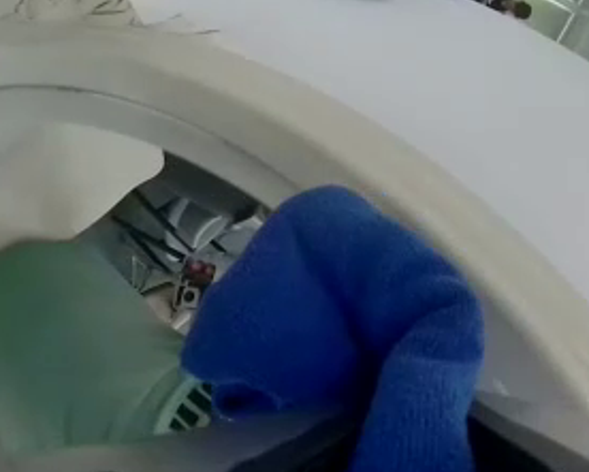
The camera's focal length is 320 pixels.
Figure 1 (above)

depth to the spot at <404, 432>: 7.1 centimetres
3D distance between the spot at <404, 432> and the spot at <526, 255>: 9.0 centimetres
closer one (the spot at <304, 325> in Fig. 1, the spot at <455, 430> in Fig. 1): the spot at <455, 430> in Fig. 1
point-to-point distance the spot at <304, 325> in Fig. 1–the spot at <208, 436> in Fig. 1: 4.5 centimetres
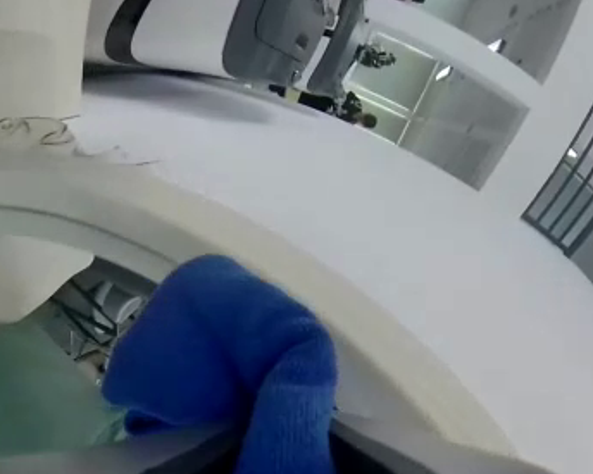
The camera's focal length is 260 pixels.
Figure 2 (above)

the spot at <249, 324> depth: 10.1 centimetres
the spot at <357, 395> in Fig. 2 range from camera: 12.4 centimetres
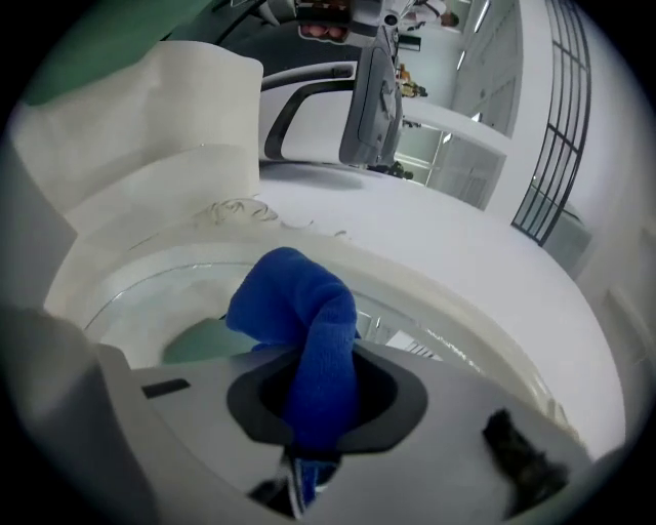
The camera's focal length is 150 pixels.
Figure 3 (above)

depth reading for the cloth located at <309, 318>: 10.0 centimetres
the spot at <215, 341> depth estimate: 40.7 centimetres
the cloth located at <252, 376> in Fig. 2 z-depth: 9.3 centimetres
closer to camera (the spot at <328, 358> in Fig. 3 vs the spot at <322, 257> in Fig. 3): the spot at <328, 358> in Fig. 3
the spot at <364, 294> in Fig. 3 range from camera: 18.8 centimetres
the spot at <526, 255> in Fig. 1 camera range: 11.0 centimetres
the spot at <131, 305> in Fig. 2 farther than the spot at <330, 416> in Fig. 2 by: 99.5 centimetres
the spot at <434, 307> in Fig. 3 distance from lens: 14.8 centimetres
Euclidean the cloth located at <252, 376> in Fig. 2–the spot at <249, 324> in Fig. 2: 2.1 centimetres
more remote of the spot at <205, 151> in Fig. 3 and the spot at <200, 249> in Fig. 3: the spot at <205, 151> in Fig. 3
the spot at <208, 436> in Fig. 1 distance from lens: 8.2 centimetres
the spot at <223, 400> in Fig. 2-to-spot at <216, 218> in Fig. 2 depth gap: 9.4 centimetres
